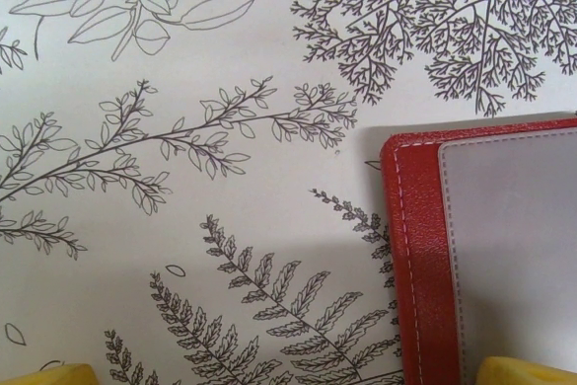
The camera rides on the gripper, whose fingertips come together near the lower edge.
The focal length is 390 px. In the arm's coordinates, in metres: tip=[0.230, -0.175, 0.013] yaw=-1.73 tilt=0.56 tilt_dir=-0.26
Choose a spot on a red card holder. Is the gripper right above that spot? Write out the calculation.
Red card holder: at (412, 177)
Spot straight below the gripper: (283, 375)
Offset right in the picture ≈ 0.033 m
Offset up in the picture ≈ 0.049 m
Picture right, in the arm's axes = (cos(yaw), sin(yaw)) = (cos(-1.73), sin(-1.73)) = (-0.159, -0.987)
Picture up, in the arm's axes = (-sin(yaw), cos(yaw)) = (0.987, -0.159)
Move = offset right × picture right + offset up × picture up = 0.033 × (-0.159, -0.987) + 0.049 × (0.987, -0.159) = (0.043, -0.040) m
Goal = tip + move = (0.230, -0.175) + (0.043, -0.040) = (0.273, -0.215) m
Length of the move = √(0.043² + (-0.040)²) = 0.059 m
Lined up (within 0.02 m)? 0.059 ≥ 0.02, so no
